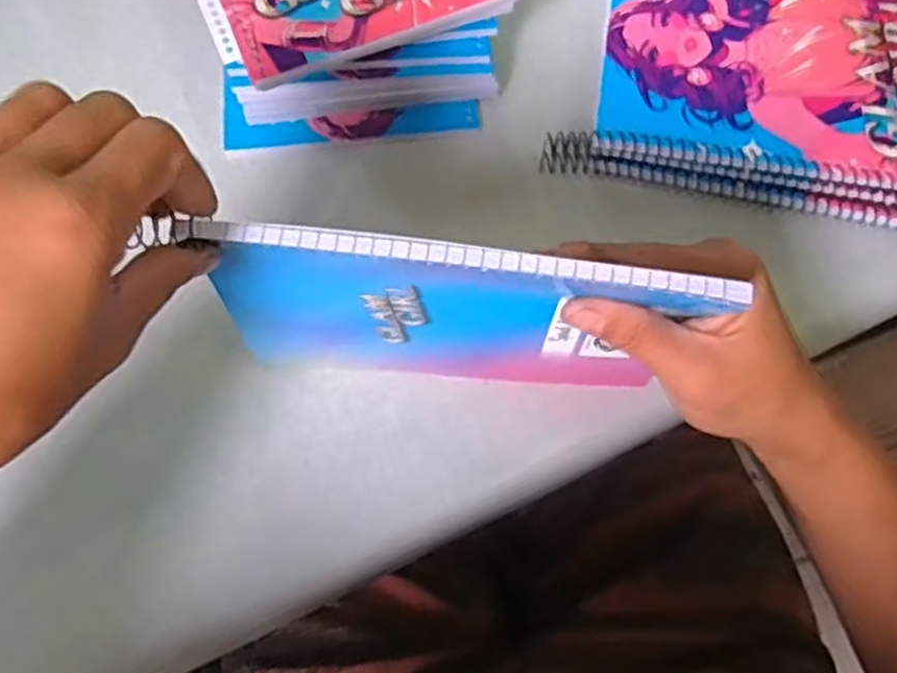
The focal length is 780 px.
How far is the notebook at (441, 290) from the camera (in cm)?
32.3
